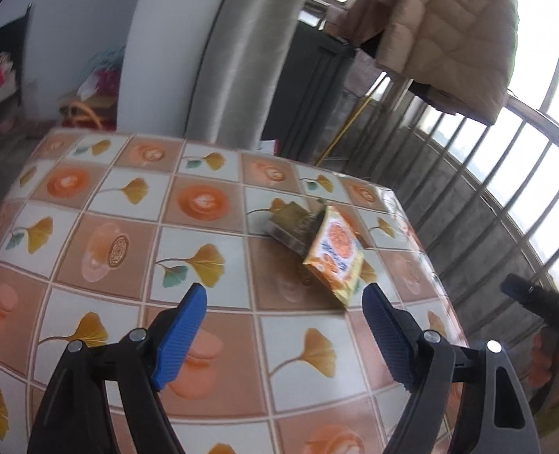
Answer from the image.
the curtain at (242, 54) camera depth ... 63 cm
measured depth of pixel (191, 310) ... 9 cm
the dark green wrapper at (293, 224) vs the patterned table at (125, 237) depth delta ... 6 cm
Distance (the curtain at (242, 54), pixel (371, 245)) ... 70 cm
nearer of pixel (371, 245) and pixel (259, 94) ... pixel (371, 245)
